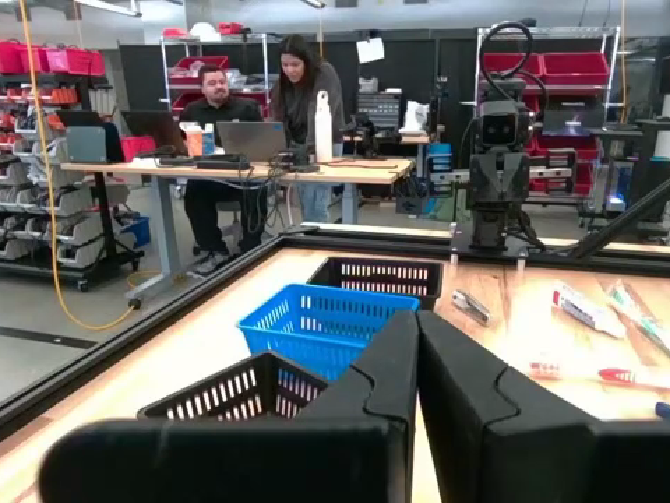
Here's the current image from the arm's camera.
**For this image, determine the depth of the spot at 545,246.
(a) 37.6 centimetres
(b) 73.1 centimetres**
b

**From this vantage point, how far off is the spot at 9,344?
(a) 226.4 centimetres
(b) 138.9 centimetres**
a

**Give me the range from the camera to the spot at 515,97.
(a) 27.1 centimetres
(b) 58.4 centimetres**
b

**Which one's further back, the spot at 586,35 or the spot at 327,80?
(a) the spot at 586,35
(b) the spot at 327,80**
a

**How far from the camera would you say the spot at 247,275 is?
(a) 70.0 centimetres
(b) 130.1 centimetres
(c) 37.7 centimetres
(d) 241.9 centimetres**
a

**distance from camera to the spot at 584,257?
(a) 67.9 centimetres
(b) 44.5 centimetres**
a

